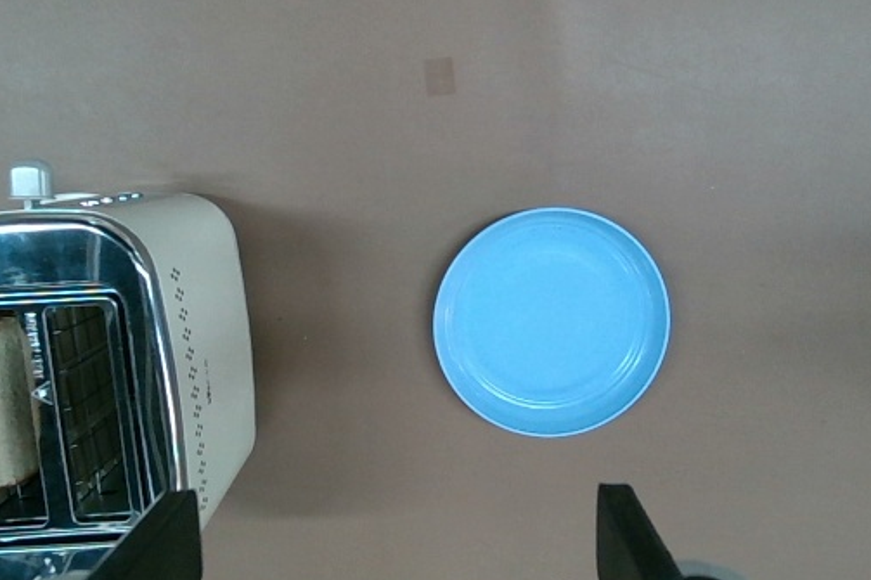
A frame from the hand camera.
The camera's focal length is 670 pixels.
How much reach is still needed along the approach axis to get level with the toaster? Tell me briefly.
I'd say 228 mm.
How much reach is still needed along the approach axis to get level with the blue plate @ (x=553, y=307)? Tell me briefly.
I'd say 409 mm.
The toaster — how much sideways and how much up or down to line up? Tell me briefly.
178 mm left and 21 mm up.
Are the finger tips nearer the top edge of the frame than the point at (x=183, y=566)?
Yes.
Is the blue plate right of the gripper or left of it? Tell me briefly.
Right, I think.
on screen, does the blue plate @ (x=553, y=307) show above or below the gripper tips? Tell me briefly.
The blue plate @ (x=553, y=307) appears above the gripper tips in the picture.
